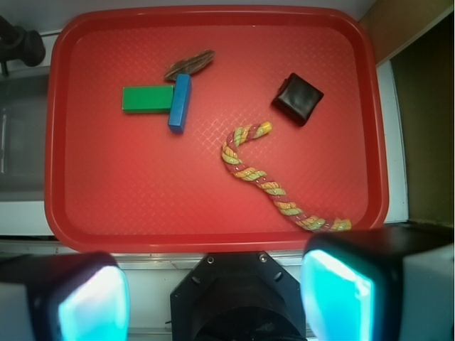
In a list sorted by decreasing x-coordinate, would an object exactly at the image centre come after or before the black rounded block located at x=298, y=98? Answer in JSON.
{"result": "after"}
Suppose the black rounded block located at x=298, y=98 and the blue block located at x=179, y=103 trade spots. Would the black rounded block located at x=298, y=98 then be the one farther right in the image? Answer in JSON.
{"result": "no"}
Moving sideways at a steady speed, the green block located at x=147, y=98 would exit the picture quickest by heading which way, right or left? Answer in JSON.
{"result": "left"}
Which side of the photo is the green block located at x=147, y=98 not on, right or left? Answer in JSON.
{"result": "right"}
